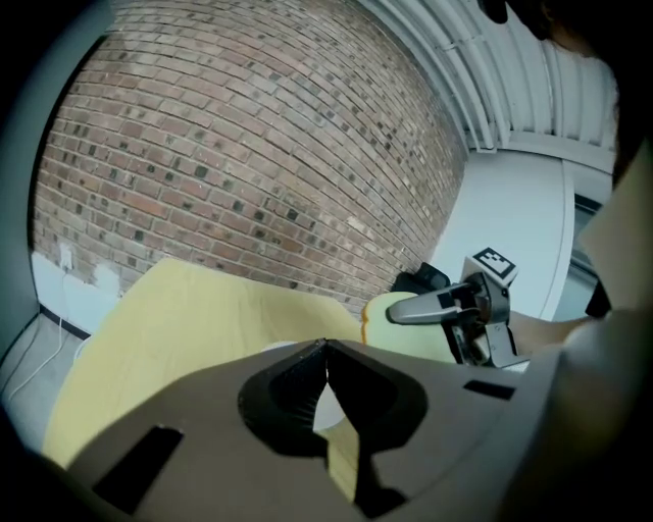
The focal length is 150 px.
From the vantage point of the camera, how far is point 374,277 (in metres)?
1.040

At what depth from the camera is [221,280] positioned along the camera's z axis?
14.58 inches

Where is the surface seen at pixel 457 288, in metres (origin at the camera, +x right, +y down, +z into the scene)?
(0.154, 0.031, 0.148)

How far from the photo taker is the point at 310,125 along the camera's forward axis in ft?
1.718

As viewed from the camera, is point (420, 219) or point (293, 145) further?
point (420, 219)

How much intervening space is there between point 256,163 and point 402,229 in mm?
961

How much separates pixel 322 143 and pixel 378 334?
2.418 feet

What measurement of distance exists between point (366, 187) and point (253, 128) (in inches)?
23.18

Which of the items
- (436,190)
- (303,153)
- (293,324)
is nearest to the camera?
(293,324)

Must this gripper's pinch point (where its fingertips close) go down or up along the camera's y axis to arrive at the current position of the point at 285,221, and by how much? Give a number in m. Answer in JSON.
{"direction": "up", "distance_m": 0.225}

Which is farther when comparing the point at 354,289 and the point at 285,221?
the point at 354,289

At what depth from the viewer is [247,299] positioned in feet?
1.166

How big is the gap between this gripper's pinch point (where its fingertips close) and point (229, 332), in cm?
22.6

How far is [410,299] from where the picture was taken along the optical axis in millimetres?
165

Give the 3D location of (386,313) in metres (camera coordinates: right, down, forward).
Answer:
(0.073, 0.064, 0.177)

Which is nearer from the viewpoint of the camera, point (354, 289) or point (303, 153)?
point (303, 153)

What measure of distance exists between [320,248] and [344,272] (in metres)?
0.227

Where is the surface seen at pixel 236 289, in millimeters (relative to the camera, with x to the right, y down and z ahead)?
(-240, 72, 371)

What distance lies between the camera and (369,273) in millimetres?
1001

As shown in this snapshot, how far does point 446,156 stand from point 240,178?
1608 millimetres

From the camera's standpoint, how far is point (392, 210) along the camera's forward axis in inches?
35.39

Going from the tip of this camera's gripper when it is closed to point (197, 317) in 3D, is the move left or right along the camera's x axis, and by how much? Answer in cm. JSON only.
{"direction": "left", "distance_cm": 23.7}

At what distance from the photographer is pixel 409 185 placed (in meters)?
0.898

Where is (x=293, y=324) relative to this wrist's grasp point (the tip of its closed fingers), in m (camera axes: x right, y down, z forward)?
(-0.088, 0.097, 0.239)

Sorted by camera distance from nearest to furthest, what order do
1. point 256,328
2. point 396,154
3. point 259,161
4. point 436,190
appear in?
point 256,328 → point 259,161 → point 396,154 → point 436,190

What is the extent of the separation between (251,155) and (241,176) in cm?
9.1

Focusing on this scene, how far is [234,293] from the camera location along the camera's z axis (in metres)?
0.349
